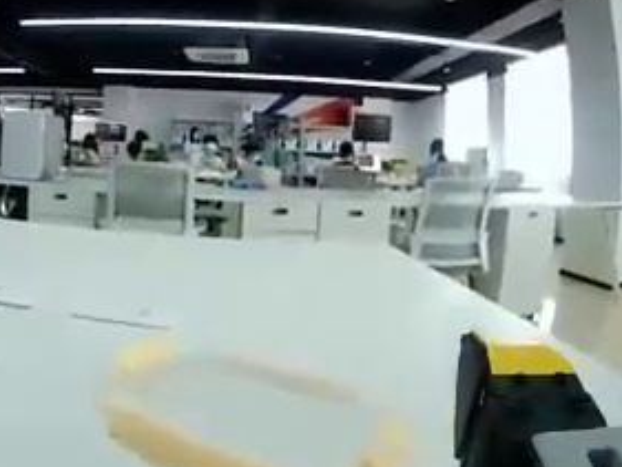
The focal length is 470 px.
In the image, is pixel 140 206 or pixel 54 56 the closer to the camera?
pixel 140 206

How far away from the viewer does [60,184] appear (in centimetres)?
227.6

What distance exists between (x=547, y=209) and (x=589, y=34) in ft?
6.828

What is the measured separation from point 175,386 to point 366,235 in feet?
7.353

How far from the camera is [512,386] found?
91 millimetres

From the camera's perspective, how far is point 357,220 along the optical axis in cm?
256.4

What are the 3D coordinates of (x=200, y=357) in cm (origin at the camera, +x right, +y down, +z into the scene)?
(-10.1, 12.3, 43.7)

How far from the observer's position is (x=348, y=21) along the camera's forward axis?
486.9 cm

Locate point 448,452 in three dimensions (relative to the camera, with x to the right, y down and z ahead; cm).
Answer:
(10.5, 15.8, 30.1)

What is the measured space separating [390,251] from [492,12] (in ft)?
15.051

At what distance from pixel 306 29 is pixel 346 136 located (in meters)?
1.258

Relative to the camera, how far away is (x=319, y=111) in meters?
5.032

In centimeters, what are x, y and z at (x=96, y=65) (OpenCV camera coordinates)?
(-230.0, -180.0, 444.6)

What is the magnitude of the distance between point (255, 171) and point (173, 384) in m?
3.109

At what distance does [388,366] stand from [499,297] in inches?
102.27

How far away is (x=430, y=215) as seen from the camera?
2.618m

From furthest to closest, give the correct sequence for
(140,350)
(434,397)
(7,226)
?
(7,226) → (140,350) → (434,397)

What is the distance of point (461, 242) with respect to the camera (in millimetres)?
2655

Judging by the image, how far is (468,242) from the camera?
2.660m

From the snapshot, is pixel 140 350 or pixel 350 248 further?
pixel 350 248

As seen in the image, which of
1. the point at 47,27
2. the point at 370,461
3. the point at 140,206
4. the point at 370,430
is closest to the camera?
the point at 370,461

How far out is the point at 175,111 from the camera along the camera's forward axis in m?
4.701

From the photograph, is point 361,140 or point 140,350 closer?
point 140,350
